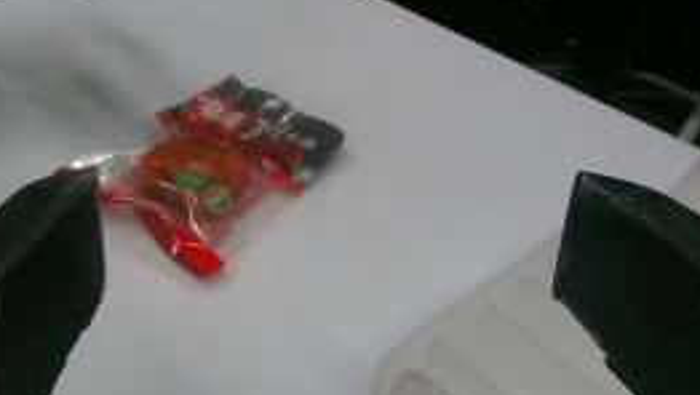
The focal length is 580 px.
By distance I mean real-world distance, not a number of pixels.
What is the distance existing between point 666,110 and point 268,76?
190.4 centimetres

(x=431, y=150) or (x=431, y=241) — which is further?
(x=431, y=150)

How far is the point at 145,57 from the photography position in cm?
46.5

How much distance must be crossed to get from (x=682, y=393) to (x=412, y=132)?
1.230 ft

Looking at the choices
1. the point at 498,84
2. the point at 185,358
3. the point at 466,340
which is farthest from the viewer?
the point at 498,84

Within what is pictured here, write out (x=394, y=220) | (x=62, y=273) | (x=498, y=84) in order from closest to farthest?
(x=62, y=273) → (x=394, y=220) → (x=498, y=84)

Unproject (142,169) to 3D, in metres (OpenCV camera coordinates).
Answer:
(-0.119, -0.016, 0.321)

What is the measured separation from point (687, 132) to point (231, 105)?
1.64 m

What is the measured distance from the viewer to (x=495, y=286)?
0.25 m

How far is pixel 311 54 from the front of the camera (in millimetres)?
517

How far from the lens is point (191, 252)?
0.29m

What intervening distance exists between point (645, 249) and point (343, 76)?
429 millimetres

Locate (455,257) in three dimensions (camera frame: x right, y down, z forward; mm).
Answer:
(59, 34, 346)

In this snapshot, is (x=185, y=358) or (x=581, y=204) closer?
(x=581, y=204)

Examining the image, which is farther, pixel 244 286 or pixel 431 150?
pixel 431 150

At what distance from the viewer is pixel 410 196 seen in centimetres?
38.3

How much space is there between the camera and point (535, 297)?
27.8 centimetres

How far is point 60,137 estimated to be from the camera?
0.36 metres

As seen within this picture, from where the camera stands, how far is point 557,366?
296 mm

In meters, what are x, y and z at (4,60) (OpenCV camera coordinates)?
(-0.273, -0.109, 0.424)

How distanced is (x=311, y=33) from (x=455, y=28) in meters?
1.37

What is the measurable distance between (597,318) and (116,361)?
0.22 meters

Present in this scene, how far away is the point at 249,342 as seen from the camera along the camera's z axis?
0.27 metres
